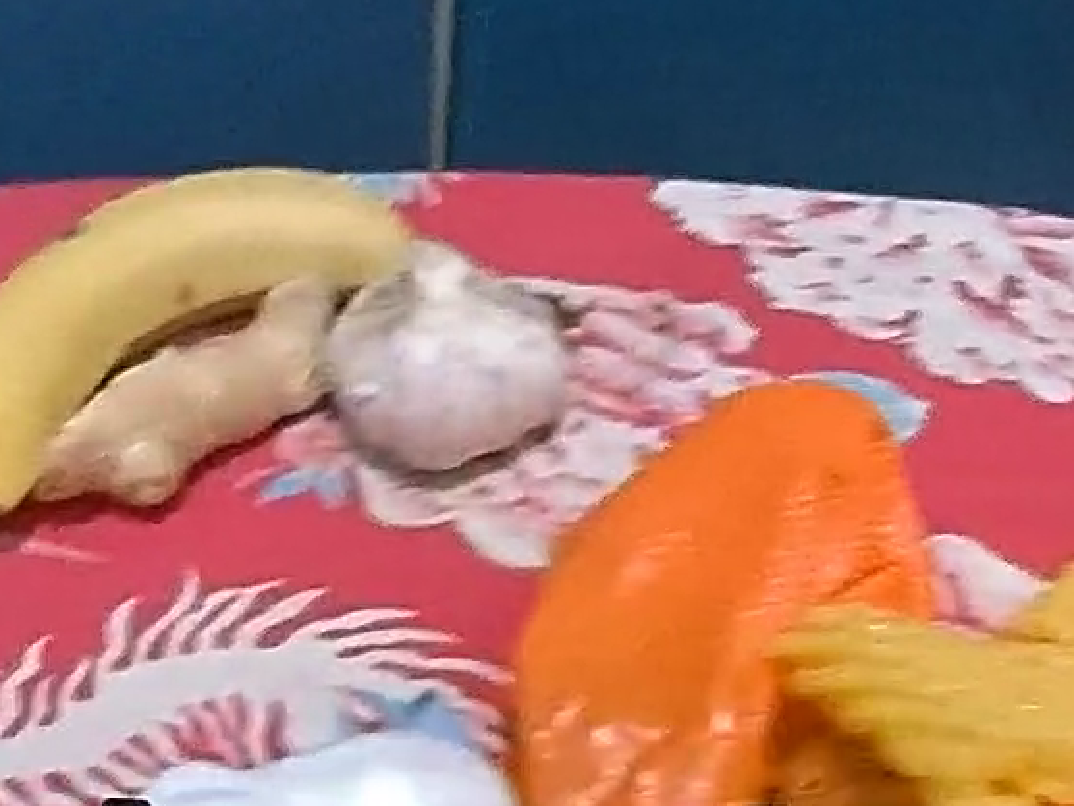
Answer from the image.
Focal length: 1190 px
1. Give me the direct distance from the garlic-like bulb at pixel <446, 363> to the banana at pixel <187, 249>. Answer in cm. A rough figure will do. Return JSON.
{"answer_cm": 8}
2. Please work out how wide the garlic-like bulb is. Answer in cm. A rough figure will do. Return JSON.
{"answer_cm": 5}
3. Which of the orange cloth at pixel <778, 511> and the banana at pixel <187, 249> is at the front, depth-wise? Return JSON.
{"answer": "orange cloth"}
